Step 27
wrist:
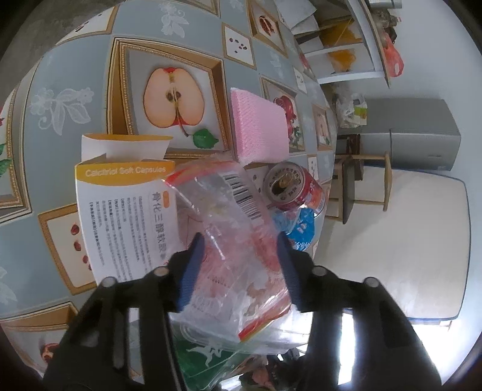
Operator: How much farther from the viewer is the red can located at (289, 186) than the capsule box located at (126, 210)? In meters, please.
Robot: 0.131 meters
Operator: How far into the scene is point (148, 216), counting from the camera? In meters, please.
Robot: 0.108 meters
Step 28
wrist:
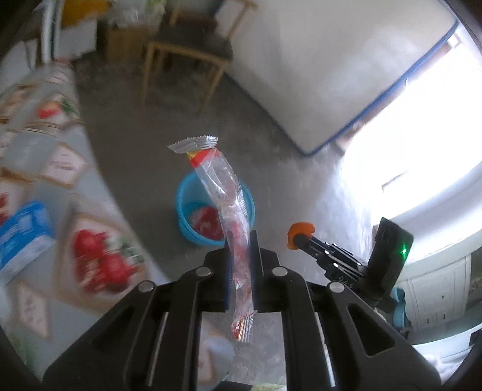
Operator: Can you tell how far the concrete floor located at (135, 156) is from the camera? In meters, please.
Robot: 0.719 meters
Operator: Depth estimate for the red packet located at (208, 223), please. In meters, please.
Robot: 0.694 meters
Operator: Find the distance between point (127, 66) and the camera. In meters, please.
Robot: 0.909 meters
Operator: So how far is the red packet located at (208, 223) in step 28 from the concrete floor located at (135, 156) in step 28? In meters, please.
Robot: 0.441 meters
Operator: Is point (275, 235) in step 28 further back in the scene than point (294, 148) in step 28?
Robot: No
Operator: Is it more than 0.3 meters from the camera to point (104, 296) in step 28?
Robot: No
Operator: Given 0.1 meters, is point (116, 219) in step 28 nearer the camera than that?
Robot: No
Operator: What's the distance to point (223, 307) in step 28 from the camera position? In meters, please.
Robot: 0.067 meters
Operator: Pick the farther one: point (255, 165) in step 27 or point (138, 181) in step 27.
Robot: Point (255, 165) in step 27
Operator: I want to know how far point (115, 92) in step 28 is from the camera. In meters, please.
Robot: 0.792 meters
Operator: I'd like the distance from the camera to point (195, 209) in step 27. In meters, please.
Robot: 0.127 meters
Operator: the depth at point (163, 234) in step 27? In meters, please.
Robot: 0.116 meters
